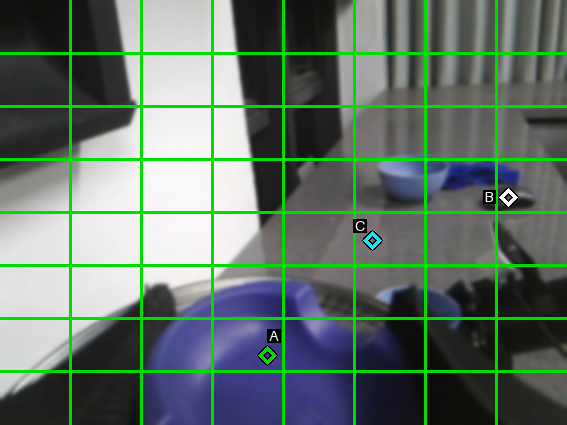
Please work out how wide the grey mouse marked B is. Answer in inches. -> That'd be about 1.9 inches.
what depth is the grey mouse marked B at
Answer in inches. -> 33.4 inches.
